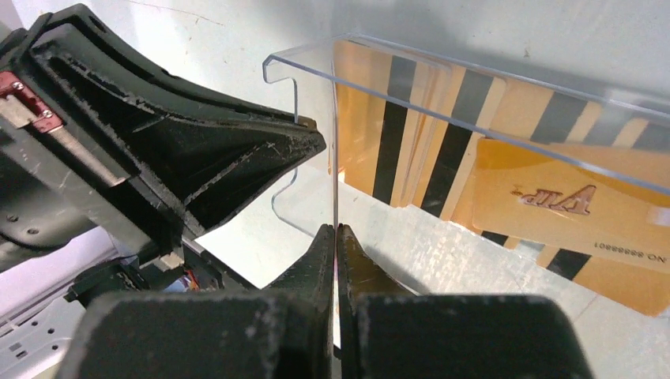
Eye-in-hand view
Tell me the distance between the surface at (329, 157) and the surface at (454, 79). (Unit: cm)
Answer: 10.3
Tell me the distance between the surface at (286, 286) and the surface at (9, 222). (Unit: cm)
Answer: 12.9
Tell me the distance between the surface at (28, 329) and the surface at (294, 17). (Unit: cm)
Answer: 44.5
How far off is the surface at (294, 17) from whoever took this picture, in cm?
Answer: 19.8
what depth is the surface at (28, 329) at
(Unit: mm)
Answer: 375
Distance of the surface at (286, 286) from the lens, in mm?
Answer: 79
